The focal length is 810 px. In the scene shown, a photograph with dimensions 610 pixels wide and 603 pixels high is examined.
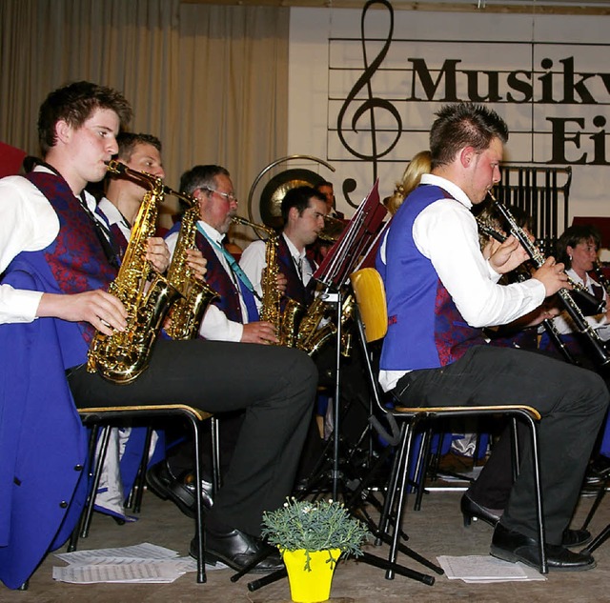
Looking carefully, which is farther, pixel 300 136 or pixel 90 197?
pixel 300 136

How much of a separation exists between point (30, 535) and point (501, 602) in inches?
53.6

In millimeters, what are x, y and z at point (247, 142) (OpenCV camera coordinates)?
(-558, -1541, 7852)

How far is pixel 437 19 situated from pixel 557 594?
6.62 m

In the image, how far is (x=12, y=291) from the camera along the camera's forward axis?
2.31 metres

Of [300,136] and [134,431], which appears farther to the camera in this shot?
[300,136]

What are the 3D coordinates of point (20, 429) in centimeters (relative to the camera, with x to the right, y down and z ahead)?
(-83, 37, 237)

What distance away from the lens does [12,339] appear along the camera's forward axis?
2.38 m

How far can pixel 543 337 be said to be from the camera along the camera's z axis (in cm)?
478

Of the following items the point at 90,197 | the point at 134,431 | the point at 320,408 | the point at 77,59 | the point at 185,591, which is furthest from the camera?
the point at 77,59

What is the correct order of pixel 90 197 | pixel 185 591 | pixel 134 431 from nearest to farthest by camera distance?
1. pixel 185 591
2. pixel 90 197
3. pixel 134 431

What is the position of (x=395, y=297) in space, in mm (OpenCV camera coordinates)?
(301, -13, 2711)

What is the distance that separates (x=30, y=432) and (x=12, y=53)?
20.9ft

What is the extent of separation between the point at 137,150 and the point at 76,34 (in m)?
4.87

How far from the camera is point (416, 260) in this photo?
8.79 ft

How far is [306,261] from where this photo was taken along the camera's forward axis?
17.5 feet

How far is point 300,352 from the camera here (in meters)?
2.61

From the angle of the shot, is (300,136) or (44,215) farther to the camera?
(300,136)

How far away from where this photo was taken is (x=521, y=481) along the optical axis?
2.67 meters

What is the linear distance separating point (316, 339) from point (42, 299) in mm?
2244

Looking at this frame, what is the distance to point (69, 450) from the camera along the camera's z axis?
2395 millimetres

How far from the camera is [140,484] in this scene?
11.6ft

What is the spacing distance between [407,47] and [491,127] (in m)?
5.29
